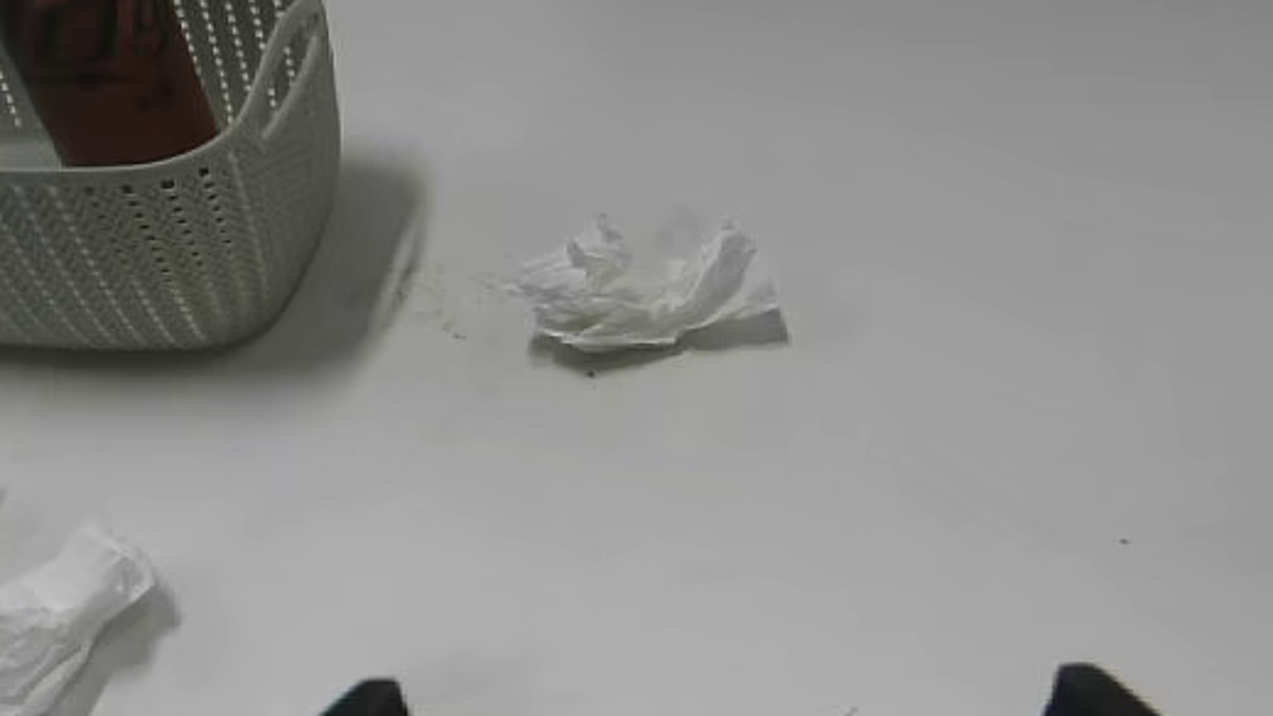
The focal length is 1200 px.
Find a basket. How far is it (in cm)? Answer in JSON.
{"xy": [155, 246], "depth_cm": 39.1}
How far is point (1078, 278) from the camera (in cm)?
48.4
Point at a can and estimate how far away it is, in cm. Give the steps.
Position in the image: (104, 67)
Edge pixels: (28, 88), (176, 29)
Size in pixels = sqrt((176 - 28)^2 + (88 - 29)^2) = 159 px
Real size: about 5.0 cm
Distance = focal length * real size / size in pixels = 1200 * 5.0 / 159 = 37.7 cm
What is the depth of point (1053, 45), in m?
0.586
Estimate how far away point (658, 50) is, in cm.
58.3
